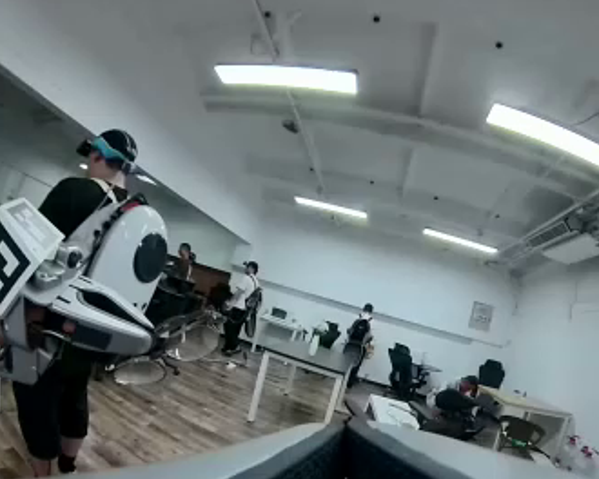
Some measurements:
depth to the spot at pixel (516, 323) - 396.4 centimeters.
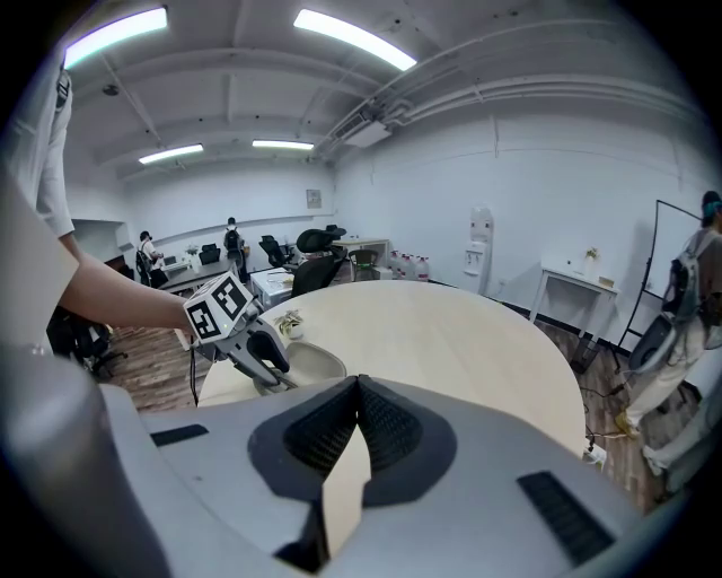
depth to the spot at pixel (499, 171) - 155.0 centimeters.
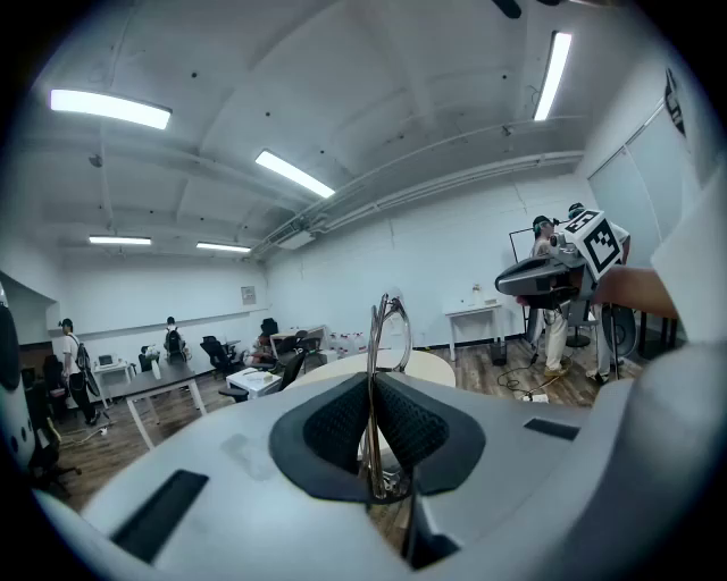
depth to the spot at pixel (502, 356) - 177.8 centimeters.
